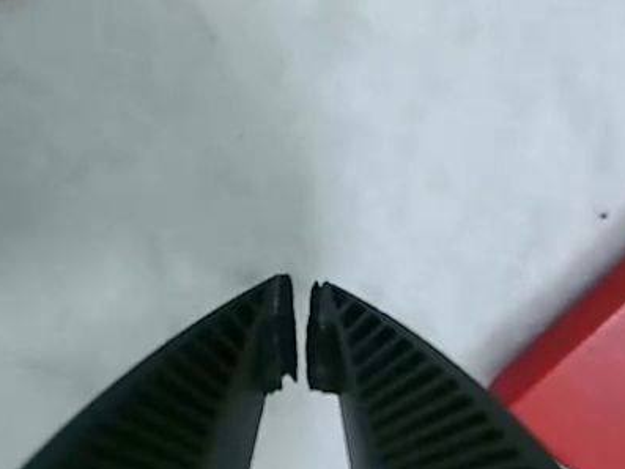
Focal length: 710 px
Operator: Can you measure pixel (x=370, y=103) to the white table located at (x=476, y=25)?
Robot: It comes to 2.1 centimetres.
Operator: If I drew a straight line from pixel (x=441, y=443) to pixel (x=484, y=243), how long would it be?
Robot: Looks like 4.8 centimetres.
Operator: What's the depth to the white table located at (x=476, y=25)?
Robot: Close to 11.2 centimetres.
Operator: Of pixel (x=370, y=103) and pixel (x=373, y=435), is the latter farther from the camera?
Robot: No.
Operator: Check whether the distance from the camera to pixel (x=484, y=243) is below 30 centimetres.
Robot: Yes.
